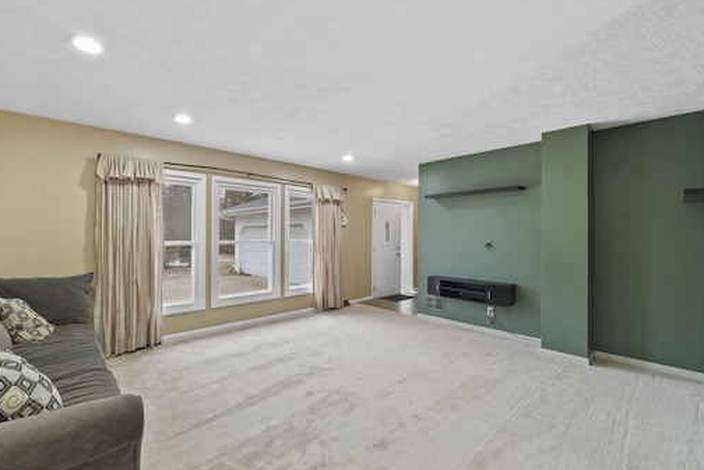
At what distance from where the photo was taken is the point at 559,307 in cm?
378

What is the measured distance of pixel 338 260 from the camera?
5678 millimetres

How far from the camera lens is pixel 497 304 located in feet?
13.8

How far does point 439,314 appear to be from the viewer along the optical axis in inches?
198

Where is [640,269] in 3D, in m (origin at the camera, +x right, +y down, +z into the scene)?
(2.78, 0.34, 3.61)

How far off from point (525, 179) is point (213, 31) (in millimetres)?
3830

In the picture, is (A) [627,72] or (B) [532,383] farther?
(B) [532,383]

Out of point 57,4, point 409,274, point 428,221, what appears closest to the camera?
point 57,4

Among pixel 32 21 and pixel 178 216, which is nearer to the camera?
pixel 32 21

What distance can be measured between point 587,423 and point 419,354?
4.81ft

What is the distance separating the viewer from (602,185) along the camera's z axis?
3.82 metres

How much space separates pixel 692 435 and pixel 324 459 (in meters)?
2.36

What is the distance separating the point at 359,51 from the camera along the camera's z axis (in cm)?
205

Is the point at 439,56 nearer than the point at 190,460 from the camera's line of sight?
No

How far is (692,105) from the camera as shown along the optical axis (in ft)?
10.5

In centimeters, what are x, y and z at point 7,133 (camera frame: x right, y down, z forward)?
(-314, -92, 271)

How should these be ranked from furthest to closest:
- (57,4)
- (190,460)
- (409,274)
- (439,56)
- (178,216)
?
1. (409,274)
2. (178,216)
3. (439,56)
4. (190,460)
5. (57,4)

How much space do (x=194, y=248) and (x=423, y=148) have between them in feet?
10.4

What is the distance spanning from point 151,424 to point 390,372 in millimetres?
1961

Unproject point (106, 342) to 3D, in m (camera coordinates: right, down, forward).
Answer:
(-2.51, 1.09, 3.13)

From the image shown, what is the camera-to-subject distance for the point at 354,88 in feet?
8.44

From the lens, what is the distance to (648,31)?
201 cm

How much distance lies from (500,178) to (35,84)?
482 centimetres
